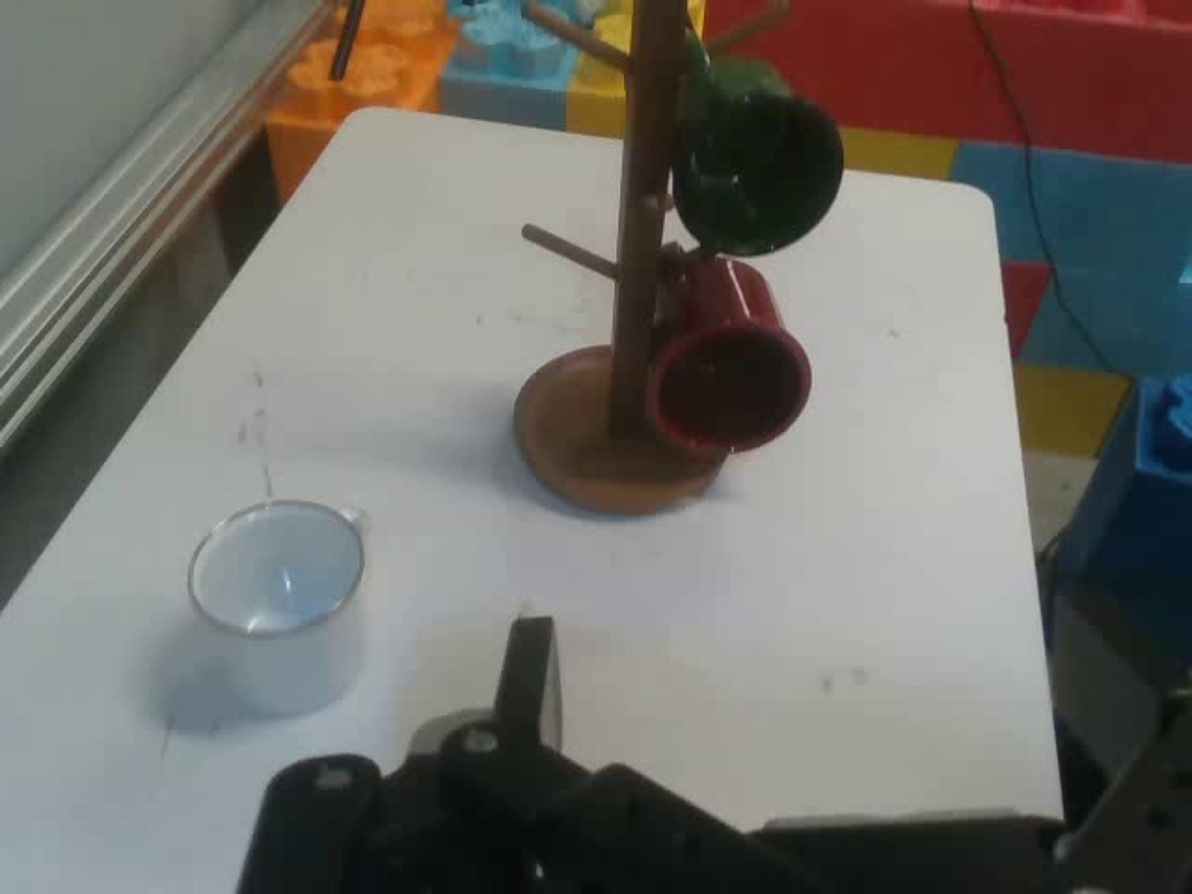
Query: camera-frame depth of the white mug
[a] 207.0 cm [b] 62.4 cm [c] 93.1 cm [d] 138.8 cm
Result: [b]
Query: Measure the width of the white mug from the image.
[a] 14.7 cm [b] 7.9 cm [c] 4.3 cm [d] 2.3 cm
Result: [b]
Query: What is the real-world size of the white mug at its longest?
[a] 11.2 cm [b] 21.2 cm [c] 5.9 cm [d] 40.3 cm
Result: [a]
